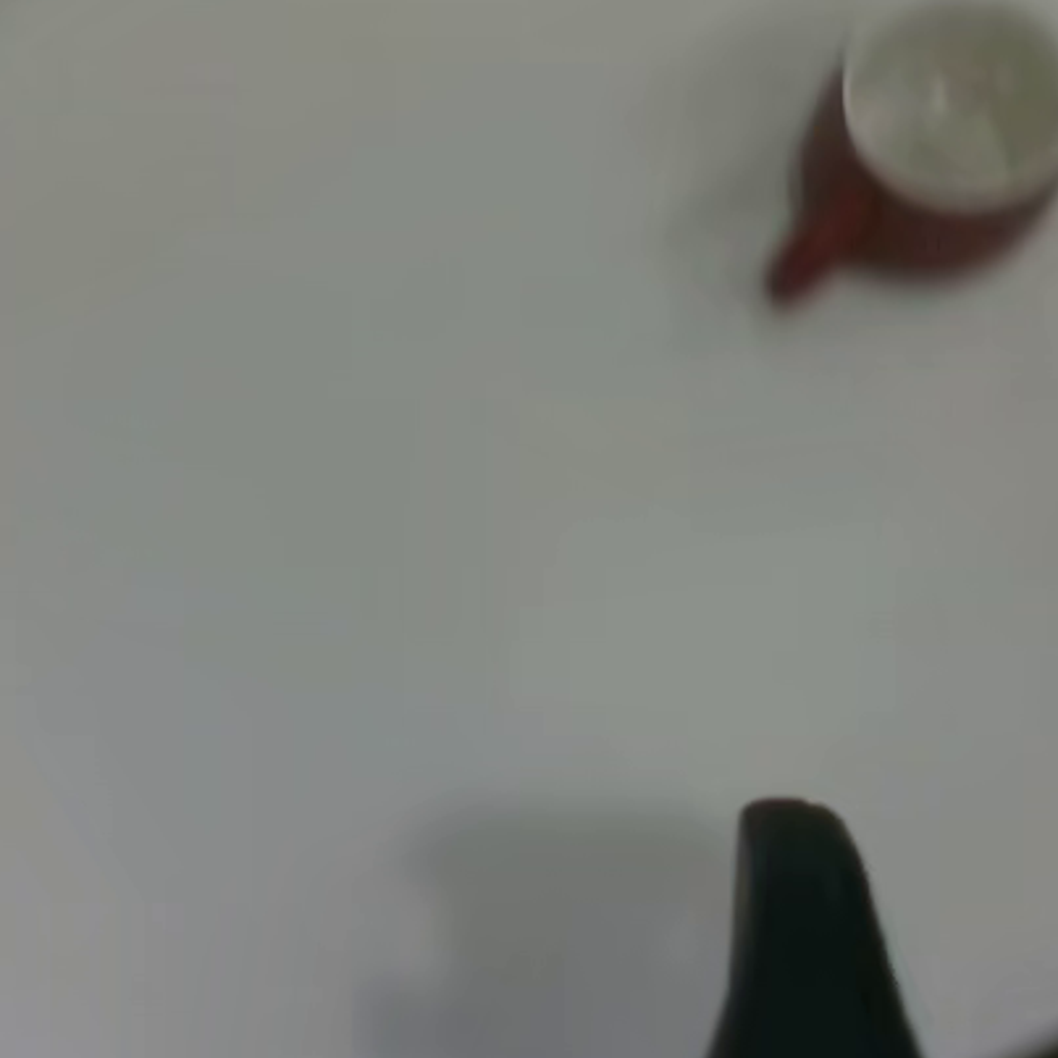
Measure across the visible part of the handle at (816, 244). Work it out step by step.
Actual span ≈ 4.8 cm
Opposite edges: (769, 292), (873, 188)
Apparent span = √((873 - 769)² + (292 - 188)²) = 147 px
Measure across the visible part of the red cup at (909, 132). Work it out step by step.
Actual span ≈ 9.0 cm
Opposite edges: (887, 22), (938, 271)
Apparent span = √((938 - 887)² + (271 - 22)²) = 254 px
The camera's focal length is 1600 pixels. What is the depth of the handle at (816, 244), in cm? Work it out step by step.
Depth = focal length · actual span / apparent span = 1600 · 4.8 / 147 = 52.2 cm
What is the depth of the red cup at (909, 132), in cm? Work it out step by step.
Depth = focal length · actual span / apparent span = 1600 · 9.0 / 254 = 56.7 cm
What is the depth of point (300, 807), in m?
0.579
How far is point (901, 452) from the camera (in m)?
0.589
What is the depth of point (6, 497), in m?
0.607
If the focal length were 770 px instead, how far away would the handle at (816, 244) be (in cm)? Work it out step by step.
Depth = focal length · actual span / apparent span = 770 · 4.8 / 147 = 25.1 cm
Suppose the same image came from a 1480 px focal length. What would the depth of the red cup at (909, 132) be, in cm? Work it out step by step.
Depth = focal length · actual span / apparent span = 1480 · 9.0 / 254 = 52.4 cm
